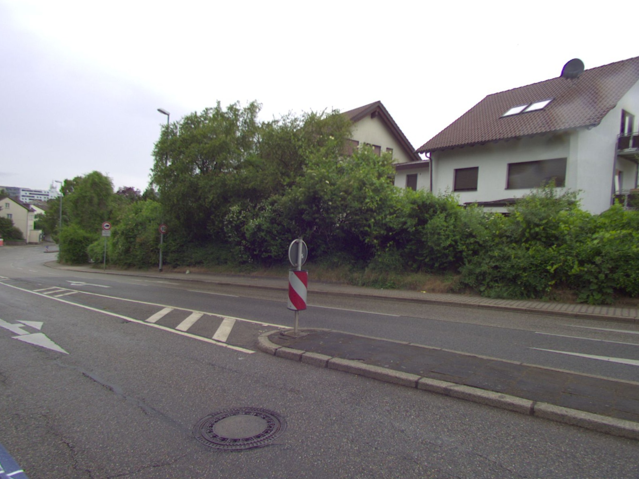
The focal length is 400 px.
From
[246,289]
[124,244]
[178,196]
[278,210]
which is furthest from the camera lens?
[124,244]

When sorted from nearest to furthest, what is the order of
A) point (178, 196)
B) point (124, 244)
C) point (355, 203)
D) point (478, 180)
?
point (355, 203)
point (178, 196)
point (478, 180)
point (124, 244)

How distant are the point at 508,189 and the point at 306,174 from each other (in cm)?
1182

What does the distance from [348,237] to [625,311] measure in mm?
10086

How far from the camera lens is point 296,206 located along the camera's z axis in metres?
17.9

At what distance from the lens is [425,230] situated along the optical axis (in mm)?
15361

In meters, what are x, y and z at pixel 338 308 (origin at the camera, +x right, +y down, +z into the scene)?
(0.51, 1.84, 11.06)

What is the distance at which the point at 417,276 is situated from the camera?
50.9ft

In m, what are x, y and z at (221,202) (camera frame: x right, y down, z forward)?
(-5.24, -1.94, 21.15)

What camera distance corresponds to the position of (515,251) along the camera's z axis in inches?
499

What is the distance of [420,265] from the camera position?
52.6 feet

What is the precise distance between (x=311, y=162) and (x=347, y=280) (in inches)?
210

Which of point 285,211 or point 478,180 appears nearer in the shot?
point 285,211

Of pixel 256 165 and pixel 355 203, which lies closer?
pixel 355 203

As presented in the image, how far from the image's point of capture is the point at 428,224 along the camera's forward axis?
15629 mm

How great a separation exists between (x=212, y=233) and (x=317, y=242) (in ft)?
23.6

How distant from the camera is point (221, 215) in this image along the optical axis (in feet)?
69.8

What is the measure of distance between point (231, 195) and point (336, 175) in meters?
5.85

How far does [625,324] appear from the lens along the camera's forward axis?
9.31 meters

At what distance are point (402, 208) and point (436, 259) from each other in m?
2.59

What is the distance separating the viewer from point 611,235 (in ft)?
37.7

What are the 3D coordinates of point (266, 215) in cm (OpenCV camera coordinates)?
(-255, -112, 1913)
